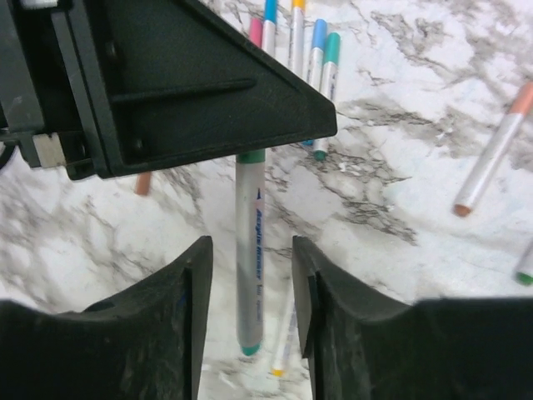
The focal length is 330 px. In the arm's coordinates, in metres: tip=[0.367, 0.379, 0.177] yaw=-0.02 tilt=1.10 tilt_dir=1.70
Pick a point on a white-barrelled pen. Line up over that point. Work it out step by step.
White-barrelled pen: pixel (249, 250)
Spot straight below the gripper: (253, 241)
Gap right in the picture ≈ 0.001 m
Gap up in the picture ≈ -0.004 m
Picture right, in the arm's axes = (cos(yaw), sin(yaw)) = (cos(-0.02), sin(-0.02)) = (1.000, -0.020)
Picture up, in the arm's axes = (-sin(yaw), cos(yaw)) = (0.020, 1.000)
Move = gap right × picture right + gap up × picture up = 0.001 × (1.000, -0.020) + (-0.004) × (0.020, 1.000) = (0.001, -0.004) m
Goal = tip + move = (0.367, 0.379) + (0.001, -0.004) = (0.368, 0.375) m
Length of the move = √(0.001² + (-0.004)²) = 0.004 m
Lined up already (within 0.02 m)? 0.004 < 0.02, so yes
